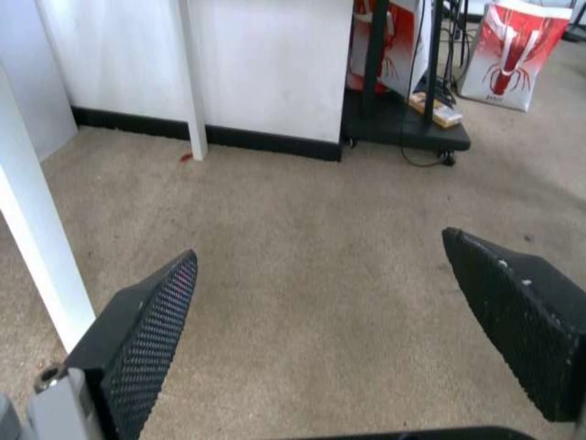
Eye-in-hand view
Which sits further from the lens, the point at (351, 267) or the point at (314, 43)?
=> The point at (314, 43).
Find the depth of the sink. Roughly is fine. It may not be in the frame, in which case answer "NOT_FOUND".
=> NOT_FOUND
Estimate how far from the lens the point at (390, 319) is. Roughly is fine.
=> 578 mm.
